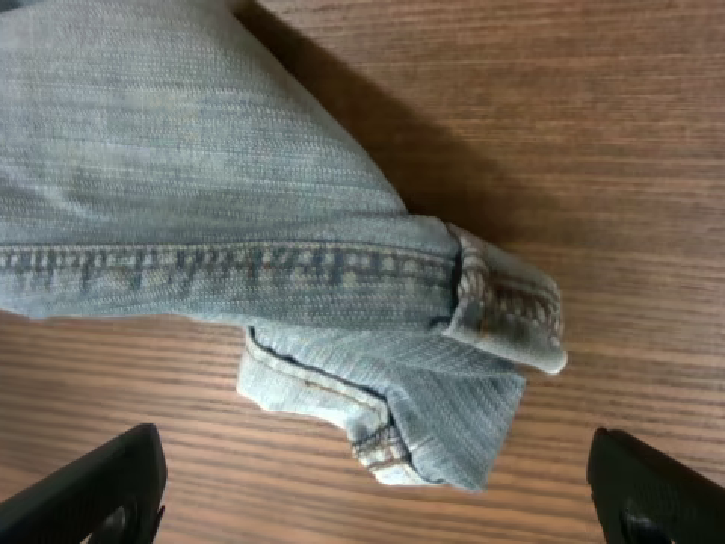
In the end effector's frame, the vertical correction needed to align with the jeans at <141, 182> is 4.2 cm up.
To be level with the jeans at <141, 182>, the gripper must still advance 4.4 cm.
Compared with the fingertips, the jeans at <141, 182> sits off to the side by 5.9 cm left.
